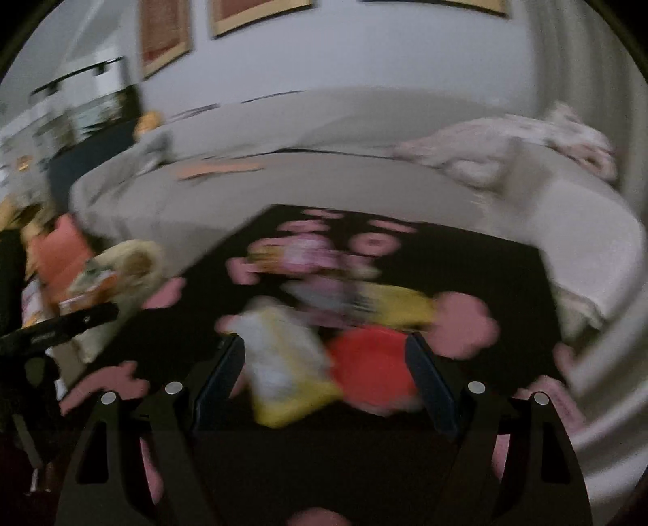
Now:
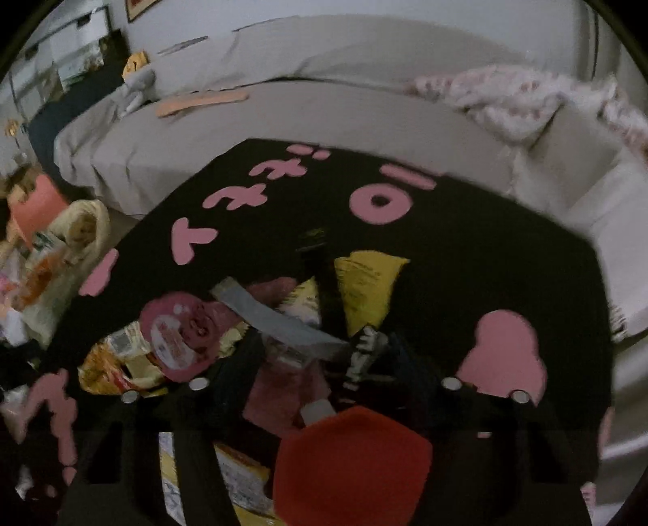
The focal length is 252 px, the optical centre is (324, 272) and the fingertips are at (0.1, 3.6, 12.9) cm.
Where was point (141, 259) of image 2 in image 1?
[206, 283]
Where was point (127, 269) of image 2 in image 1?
[194, 290]
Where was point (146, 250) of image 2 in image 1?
[207, 278]
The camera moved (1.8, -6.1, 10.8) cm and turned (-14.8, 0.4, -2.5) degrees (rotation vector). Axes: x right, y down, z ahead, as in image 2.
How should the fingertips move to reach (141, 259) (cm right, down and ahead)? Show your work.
Match in image 1: (206, 283)
Lens distortion: too large to triangulate
Depth ≈ 20.9 cm
Right of the camera ≈ -18.9 cm
Down from the camera ≈ -1.3 cm
From the fingertips = (right, down, depth) - fingertips = (-18.9, -1.3, 20.9) - (0.1, 3.6, 12.9) = (-19.0, -4.9, 8.0) cm
Between the fingers? no
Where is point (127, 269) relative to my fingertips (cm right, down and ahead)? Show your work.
Match in image 1: (194, 290)
Lens distortion: too large to triangulate
Depth ≈ 20.4 cm
Right of the camera ≈ -20.8 cm
Down from the camera ≈ -0.3 cm
From the fingertips = (right, down, depth) - fingertips = (-20.8, -0.3, 20.4) - (0.1, 3.6, 12.9) = (-20.9, -3.9, 7.5) cm
Between the fingers? no
